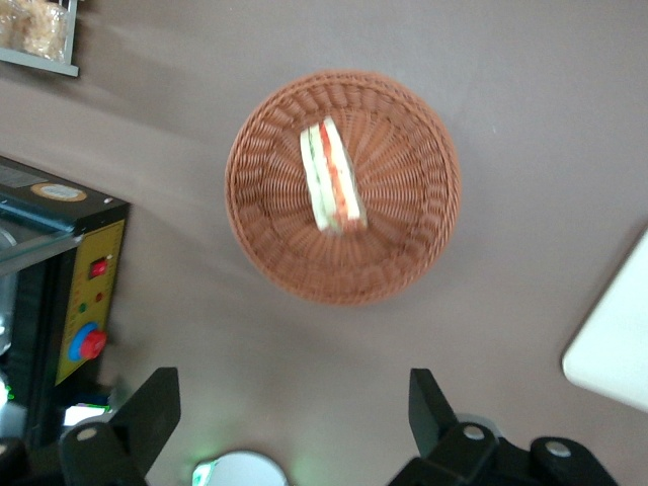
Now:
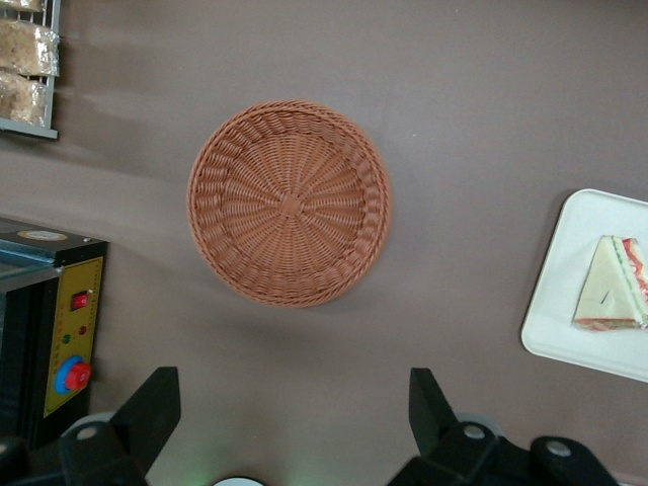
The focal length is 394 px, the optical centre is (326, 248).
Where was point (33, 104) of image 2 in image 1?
[52, 34]
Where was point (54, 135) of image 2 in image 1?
[74, 72]
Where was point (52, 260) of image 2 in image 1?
[71, 228]
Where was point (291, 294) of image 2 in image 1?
[328, 290]
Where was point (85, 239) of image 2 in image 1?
[106, 200]
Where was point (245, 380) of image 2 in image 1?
[265, 363]
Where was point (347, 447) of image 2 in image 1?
[360, 439]
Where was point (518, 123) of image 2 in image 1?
[620, 132]
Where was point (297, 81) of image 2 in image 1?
[369, 45]
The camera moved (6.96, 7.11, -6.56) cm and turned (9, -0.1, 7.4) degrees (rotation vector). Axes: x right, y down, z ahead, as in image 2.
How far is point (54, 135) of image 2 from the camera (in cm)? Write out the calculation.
Same point in image 1: (74, 72)
Lens distortion: small
Without the rotation = (74, 72) rotated by (-9, 0.1, -7.4) degrees = (71, 173)
Shift in y = 173 − 135 = 38 px
Pixels from centre = 173 − 248 = -75 px
Depth = (focal length × move down − pixels from centre × move ahead) ÷ shift = (394 × 7.11 − (-75) × (-6.56)) ÷ 38 = (2801.34 − 492) ÷ 38 = 2309.34 ÷ 38 = 60.8 cm
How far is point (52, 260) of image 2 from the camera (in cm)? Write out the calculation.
Same point in image 1: (71, 228)
Lens distortion: small
Without the rotation = (71, 228) rotated by (-9, 0.1, -7.4) degrees = (73, 323)
Shift in y = 323 − 260 = 63 px
Pixels from centre = 323 − 248 = 75 px
Depth = (focal length × move down − pixels from centre × move ahead) ÷ shift = (394 × 7.11 − 75 × (-6.56)) ÷ 63 = (2801.34 − (-492)) ÷ 63 = 3293.34 ÷ 63 = 52.3 cm
